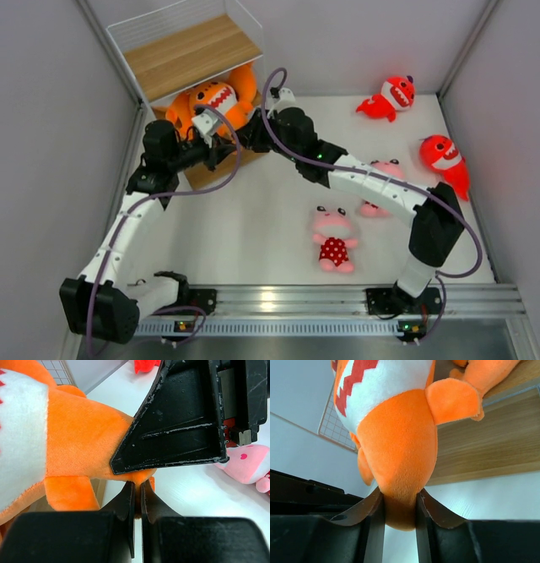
Relative to the gripper, the shark at (84, 445) is on the left.
Relative to the camera, the shark at (84, 445) sits at a depth of 11.8 cm.
